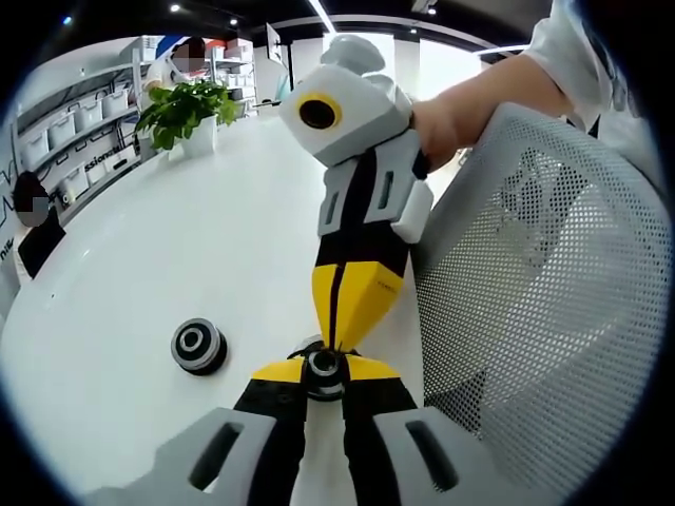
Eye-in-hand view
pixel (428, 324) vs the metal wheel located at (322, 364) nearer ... metal wheel located at (322, 364)
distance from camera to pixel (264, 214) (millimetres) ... 283
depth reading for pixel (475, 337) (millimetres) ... 133
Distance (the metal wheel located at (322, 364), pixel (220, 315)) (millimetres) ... 98
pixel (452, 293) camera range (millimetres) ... 172
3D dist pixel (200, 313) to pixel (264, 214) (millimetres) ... 159
